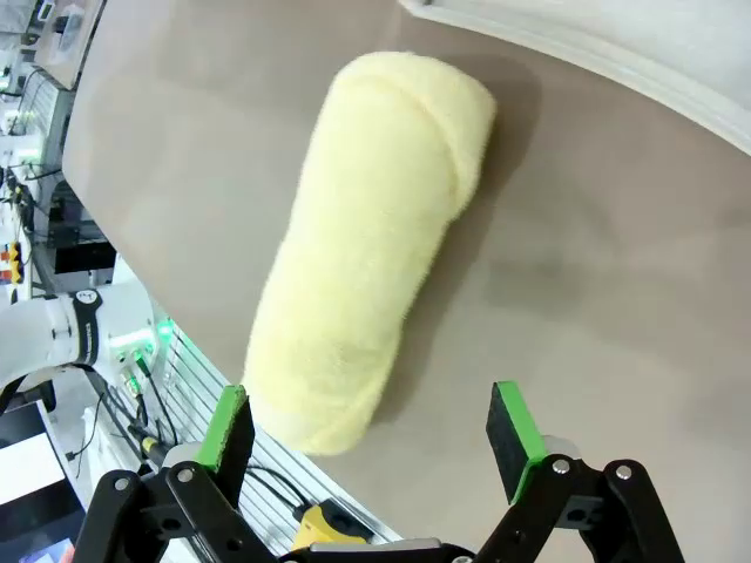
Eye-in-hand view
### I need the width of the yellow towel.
7.1 cm.

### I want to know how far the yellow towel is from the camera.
16.9 cm.

